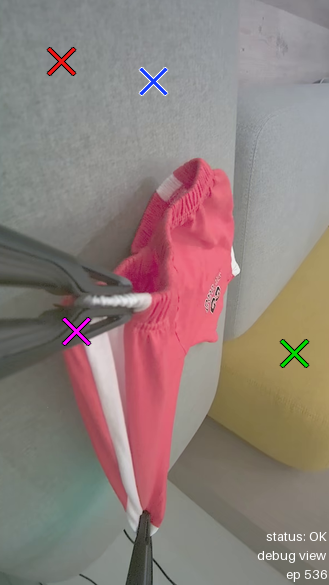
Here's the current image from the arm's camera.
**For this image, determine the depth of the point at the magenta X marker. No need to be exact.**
The range from the camera to the point at the magenta X marker is 8 cm.

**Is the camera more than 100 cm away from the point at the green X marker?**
No

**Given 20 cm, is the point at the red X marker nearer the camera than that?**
Yes

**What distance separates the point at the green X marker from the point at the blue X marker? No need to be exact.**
The point at the green X marker and the point at the blue X marker are 77 cm apart.

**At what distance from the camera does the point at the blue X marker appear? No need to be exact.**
From the lens, the point at the blue X marker is about 19 cm away.

